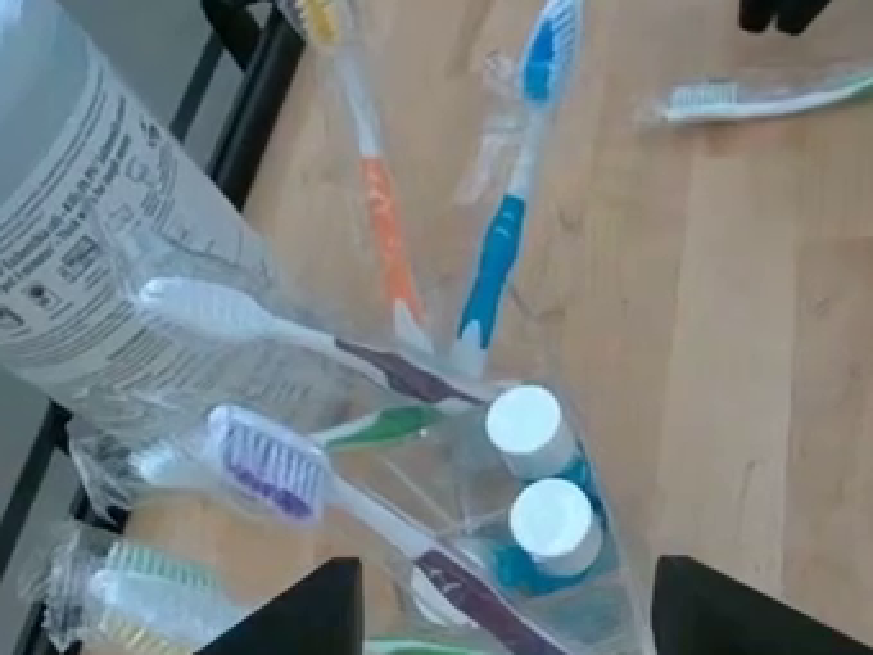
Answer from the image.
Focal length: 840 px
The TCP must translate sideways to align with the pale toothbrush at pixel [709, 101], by 4.7 in to the right.
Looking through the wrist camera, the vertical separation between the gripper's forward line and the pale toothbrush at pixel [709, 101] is 2.8 in up.
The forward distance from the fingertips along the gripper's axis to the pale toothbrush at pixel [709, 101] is 12.5 in.
